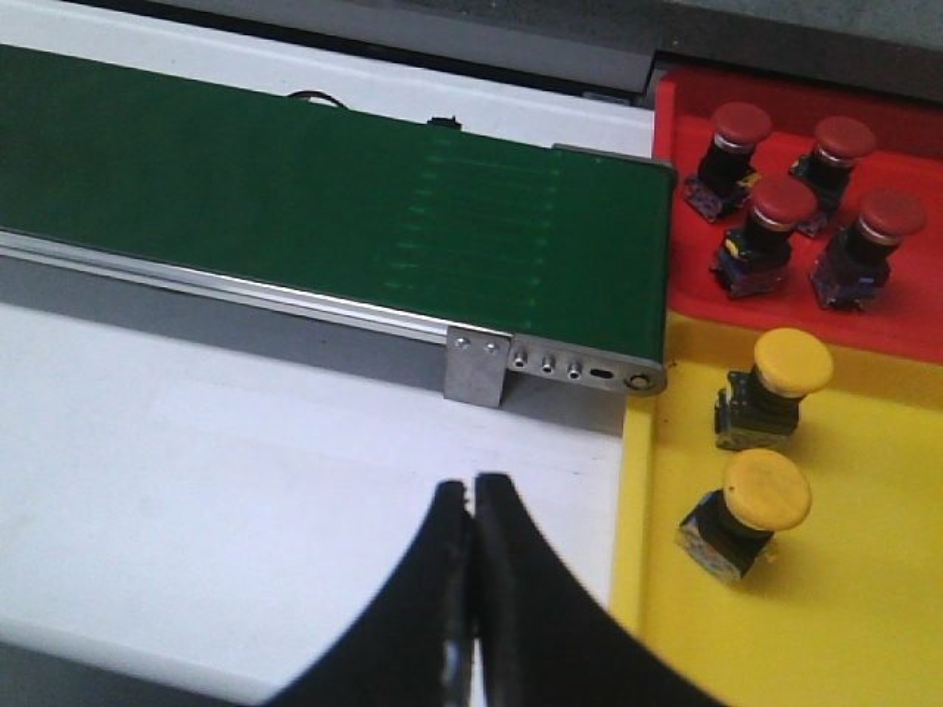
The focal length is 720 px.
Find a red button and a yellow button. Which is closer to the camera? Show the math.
Red button: at (741, 124), depth ~ 46.8 cm
Yellow button: at (768, 494), depth ~ 31.9 cm
Depths: 31.9 < 46.8
Answer: yellow button
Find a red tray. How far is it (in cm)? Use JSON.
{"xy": [902, 324], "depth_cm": 47.6}
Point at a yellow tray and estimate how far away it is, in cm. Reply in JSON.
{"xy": [836, 622], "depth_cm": 36.2}
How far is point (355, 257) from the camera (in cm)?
39.3
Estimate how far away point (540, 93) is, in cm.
60.0
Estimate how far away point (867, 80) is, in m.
0.53
